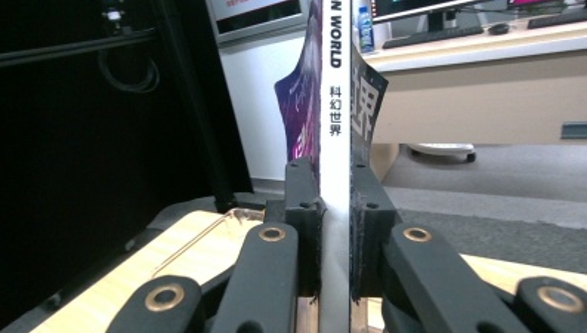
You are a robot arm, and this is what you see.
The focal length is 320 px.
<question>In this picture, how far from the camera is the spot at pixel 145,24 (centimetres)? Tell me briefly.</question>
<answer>Seen from the camera, the spot at pixel 145,24 lies at a depth of 152.0 centimetres.</answer>
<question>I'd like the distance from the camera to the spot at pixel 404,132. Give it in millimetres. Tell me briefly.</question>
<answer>Measured from the camera, the spot at pixel 404,132 is 1465 millimetres away.</answer>
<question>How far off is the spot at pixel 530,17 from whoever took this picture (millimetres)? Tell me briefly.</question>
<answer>The spot at pixel 530,17 sits 1414 millimetres from the camera.</answer>
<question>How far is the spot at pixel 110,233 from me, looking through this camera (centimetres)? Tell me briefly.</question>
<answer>Measured from the camera, the spot at pixel 110,233 is 149.2 centimetres away.</answer>
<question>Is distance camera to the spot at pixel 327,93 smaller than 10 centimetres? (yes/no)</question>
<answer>Yes</answer>
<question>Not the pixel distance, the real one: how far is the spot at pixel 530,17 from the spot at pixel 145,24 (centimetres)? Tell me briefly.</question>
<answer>From the spot at pixel 530,17 to the spot at pixel 145,24 it is 177.1 centimetres.</answer>
